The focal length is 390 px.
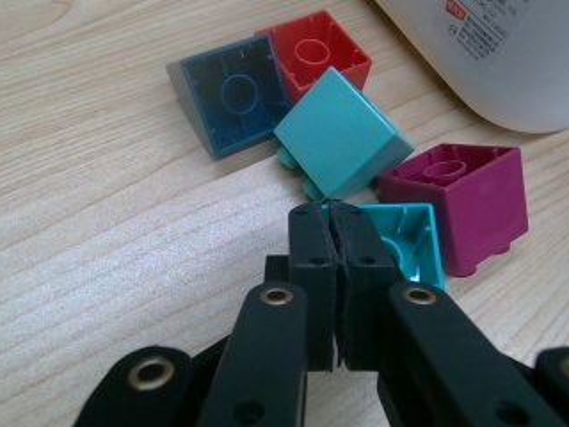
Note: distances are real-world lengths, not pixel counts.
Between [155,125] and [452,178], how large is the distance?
10.5 cm

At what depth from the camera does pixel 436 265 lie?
9.0 centimetres

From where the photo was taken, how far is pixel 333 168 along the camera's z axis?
4.80 inches

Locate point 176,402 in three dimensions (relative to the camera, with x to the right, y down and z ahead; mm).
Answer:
(-15, 26, 52)

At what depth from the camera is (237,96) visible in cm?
13.1

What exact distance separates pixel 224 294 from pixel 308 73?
3.23 inches

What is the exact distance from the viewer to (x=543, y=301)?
12.7 cm

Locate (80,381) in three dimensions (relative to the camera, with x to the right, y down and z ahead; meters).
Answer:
(-0.056, 0.046, 0.105)

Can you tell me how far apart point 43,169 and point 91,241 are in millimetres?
33

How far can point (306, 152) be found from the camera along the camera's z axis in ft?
0.415

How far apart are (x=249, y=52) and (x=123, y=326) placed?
0.094 meters

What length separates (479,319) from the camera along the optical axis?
0.401ft

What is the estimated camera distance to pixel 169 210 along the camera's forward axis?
0.130 m

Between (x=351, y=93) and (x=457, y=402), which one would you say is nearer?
(x=457, y=402)

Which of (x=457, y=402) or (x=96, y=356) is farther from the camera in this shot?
(x=96, y=356)

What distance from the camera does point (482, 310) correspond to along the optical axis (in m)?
0.124

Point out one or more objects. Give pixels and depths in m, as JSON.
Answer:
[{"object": "teal block", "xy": [408, 244], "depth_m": 0.102}]

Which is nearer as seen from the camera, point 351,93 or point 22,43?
point 351,93
